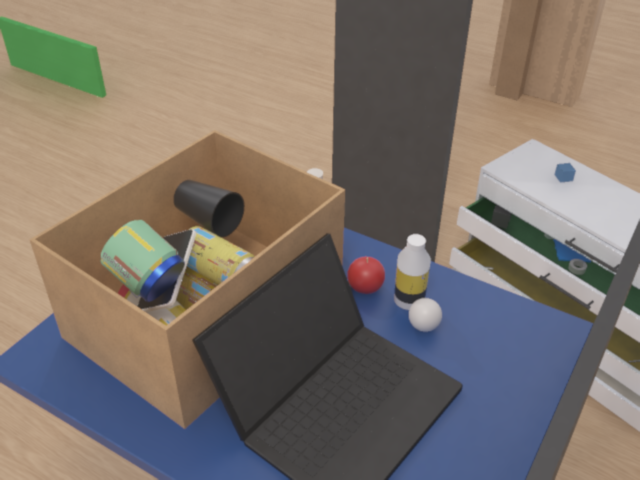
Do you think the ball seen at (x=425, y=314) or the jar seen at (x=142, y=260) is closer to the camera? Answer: The jar
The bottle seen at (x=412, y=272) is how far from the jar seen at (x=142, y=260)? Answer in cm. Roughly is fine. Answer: 46 centimetres
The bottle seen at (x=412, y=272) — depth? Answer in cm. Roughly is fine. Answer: 124 centimetres
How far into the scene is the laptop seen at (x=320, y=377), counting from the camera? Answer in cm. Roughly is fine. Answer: 116 centimetres
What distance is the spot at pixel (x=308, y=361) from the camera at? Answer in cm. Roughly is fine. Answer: 116 centimetres
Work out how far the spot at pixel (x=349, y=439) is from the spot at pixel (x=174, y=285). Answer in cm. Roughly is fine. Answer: 35 centimetres
